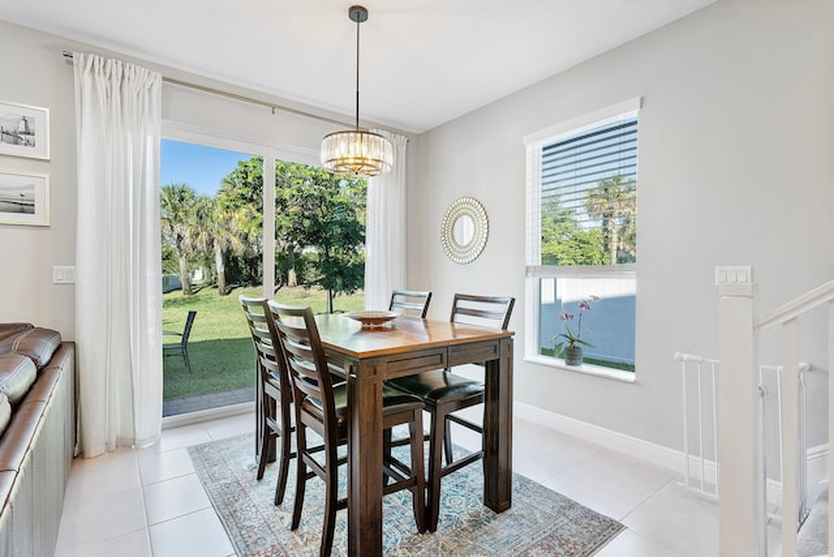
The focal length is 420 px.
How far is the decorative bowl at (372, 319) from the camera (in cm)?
233.2
